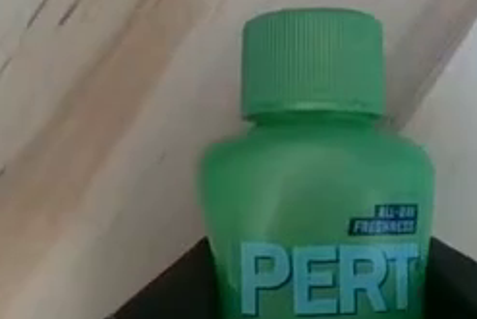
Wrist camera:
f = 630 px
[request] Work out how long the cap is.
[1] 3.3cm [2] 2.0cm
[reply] [2]
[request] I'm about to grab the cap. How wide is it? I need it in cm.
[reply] 1.4cm
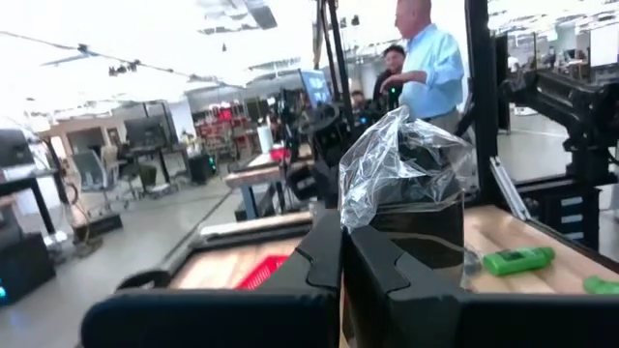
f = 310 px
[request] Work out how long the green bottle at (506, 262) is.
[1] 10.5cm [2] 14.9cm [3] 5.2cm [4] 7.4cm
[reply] [1]
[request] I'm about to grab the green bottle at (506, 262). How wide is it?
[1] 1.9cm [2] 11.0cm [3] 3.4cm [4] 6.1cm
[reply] [3]
